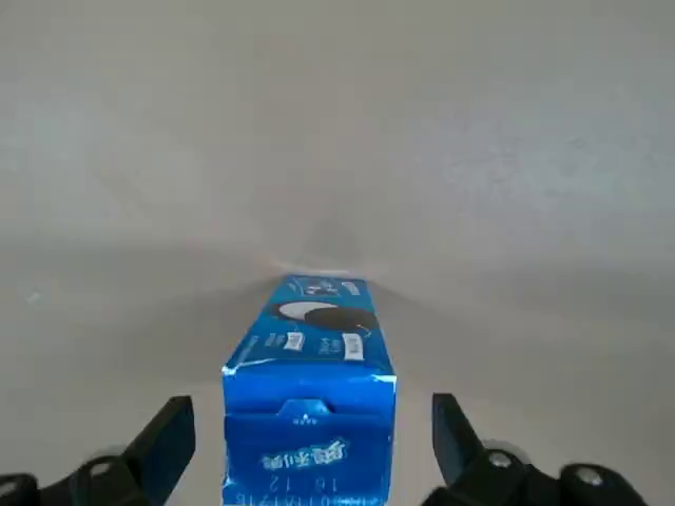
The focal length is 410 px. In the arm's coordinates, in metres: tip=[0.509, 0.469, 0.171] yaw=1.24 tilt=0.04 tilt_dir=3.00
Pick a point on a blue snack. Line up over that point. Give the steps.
Blue snack: at (309, 412)
Where the gripper would land: (316, 397)
Offset right in the picture ≈ -0.001 m
Offset up in the picture ≈ 0.001 m
Picture right, in the arm's axes = (cos(yaw), sin(yaw)) = (cos(1.24), sin(1.24)) = (0.325, 0.946)
Picture up, in the arm's axes = (-sin(yaw), cos(yaw)) = (-0.946, 0.325)
Move = offset right × picture right + offset up × picture up = -0.001 × (0.325, 0.946) + 0.001 × (-0.946, 0.325) = (-0.001, -0.001) m
Target = tip + move = (0.509, 0.469) + (-0.001, -0.001) = (0.508, 0.468) m
Distance to move = √((-0.001)² + (-0.001)²) = 0.001 m
Lined up to begin with (within 0.02 m)? 0.001 < 0.02, so yes
